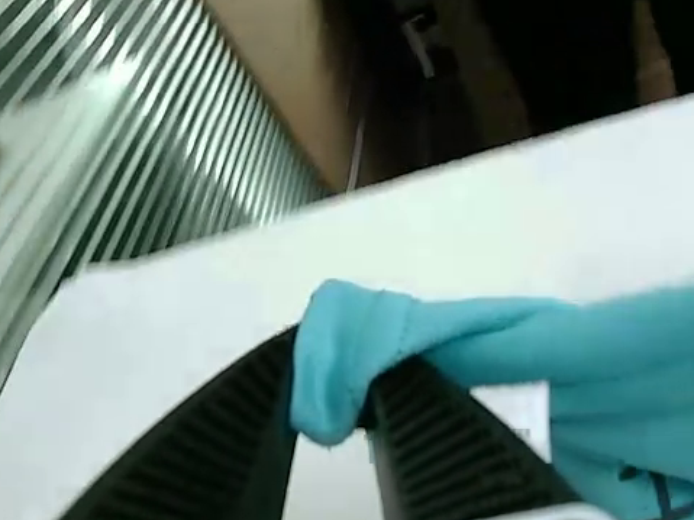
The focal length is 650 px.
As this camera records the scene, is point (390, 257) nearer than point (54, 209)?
Yes

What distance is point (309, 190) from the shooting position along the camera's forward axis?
56.57 inches

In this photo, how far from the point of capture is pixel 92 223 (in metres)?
0.812

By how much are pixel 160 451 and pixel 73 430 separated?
1.530ft

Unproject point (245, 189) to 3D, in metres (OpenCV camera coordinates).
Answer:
(-0.183, -0.128, 1.182)

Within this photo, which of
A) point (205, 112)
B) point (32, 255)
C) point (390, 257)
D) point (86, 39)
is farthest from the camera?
point (205, 112)

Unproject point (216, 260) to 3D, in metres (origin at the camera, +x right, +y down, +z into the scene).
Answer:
(-0.115, 0.000, 0.581)

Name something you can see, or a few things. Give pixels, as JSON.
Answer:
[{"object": "teal shirt", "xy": [659, 348]}]

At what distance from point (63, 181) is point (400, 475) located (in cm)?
79.1

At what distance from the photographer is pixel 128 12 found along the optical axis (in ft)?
3.328

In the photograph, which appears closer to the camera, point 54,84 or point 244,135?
point 54,84

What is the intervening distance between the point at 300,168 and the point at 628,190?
41.58 inches

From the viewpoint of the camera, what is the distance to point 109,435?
49.1cm

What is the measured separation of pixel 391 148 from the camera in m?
2.084

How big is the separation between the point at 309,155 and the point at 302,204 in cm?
16.0

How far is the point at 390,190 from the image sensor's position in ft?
1.764

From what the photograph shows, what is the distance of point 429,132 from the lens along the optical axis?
7.101ft

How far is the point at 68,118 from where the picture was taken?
32.85 inches
